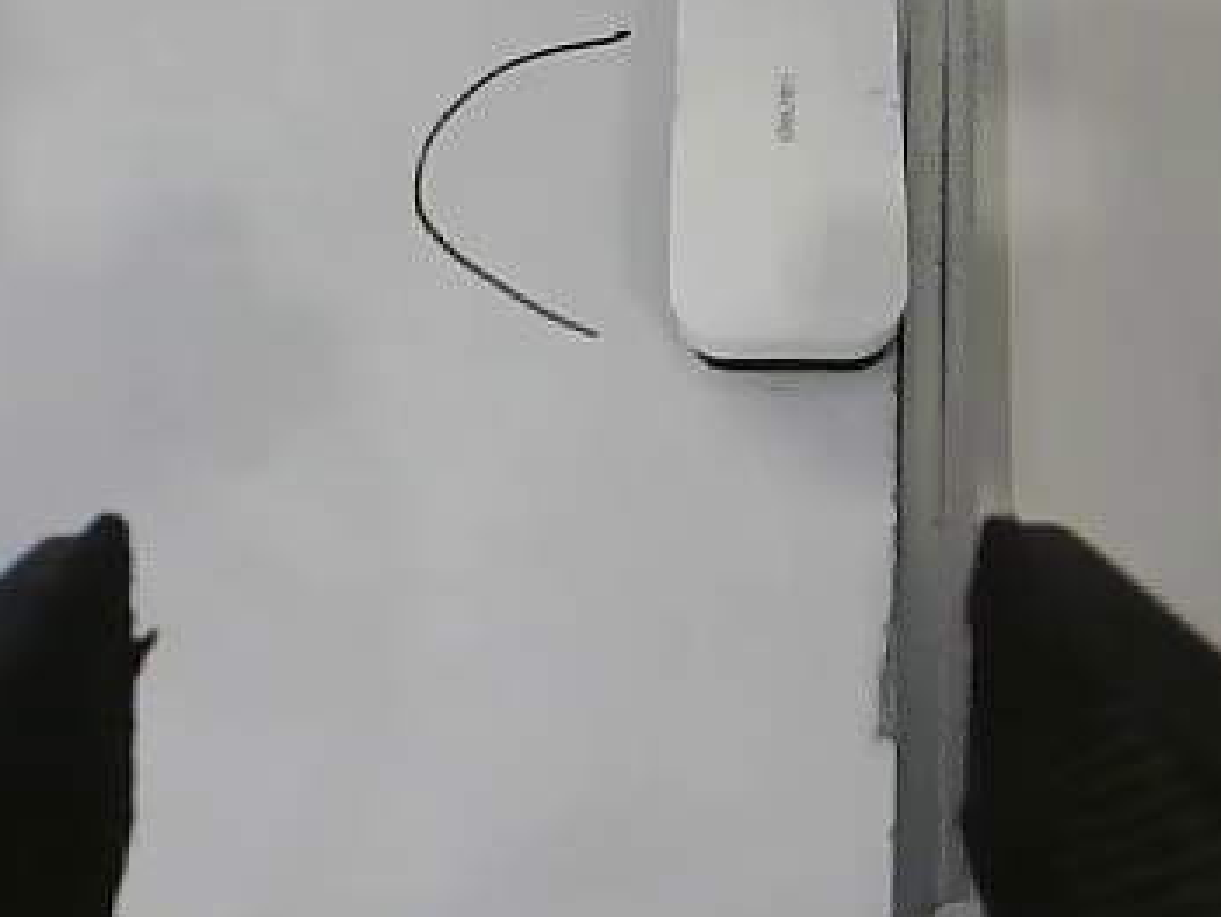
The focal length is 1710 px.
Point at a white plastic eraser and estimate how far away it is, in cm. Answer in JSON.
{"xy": [793, 256], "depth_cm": 43.9}
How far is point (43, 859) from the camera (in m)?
0.10
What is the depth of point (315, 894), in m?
0.40
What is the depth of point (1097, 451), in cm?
43.4
